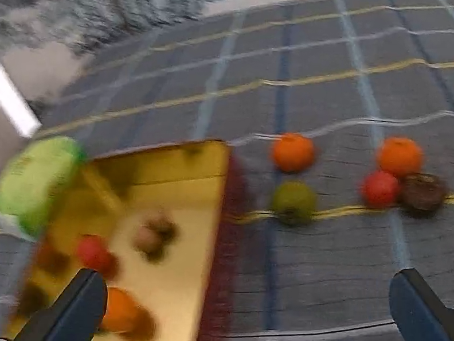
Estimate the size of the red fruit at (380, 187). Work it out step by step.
Actual span ~ 3.1 cm
Edges: (380, 170), (380, 208)
Apparent span = 208 - 170 = 38 px
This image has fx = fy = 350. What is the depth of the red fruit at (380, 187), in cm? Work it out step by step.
Depth = focal length * actual span / apparent span = 350 * 3.1 / 38 = 28.6 cm
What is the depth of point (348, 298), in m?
0.234
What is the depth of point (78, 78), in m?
0.708
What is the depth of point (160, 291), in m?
0.282
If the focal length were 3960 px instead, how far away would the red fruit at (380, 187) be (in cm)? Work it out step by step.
Depth = focal length * actual span / apparent span = 3960 * 3.1 / 38 = 323.1 cm
